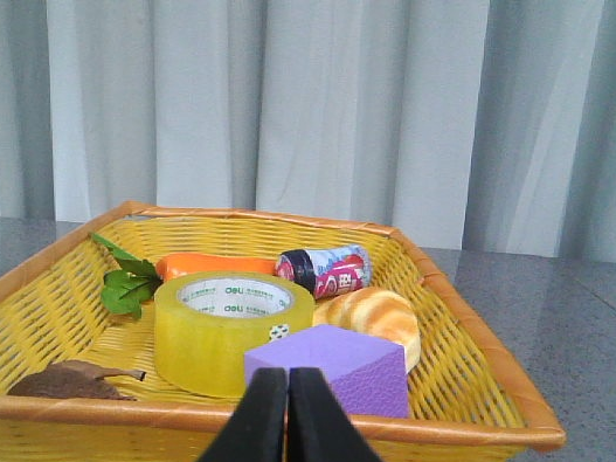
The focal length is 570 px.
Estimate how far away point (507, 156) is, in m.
0.711
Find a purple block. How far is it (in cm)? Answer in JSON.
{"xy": [362, 367], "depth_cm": 25.9}
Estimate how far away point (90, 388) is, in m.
0.294
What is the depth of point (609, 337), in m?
0.511
